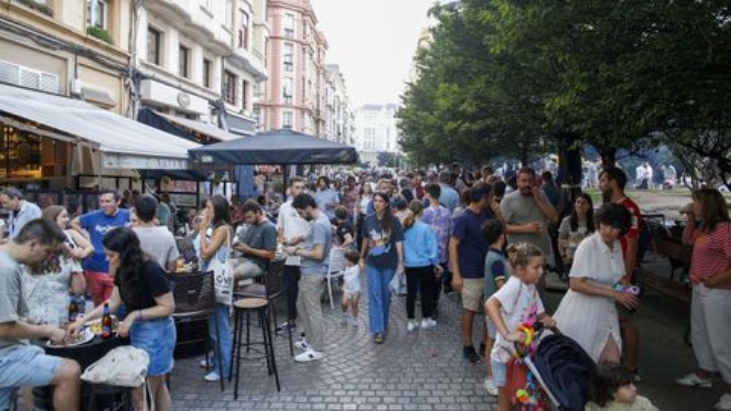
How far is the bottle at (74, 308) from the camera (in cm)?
516.8
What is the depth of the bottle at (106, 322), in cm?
430.5
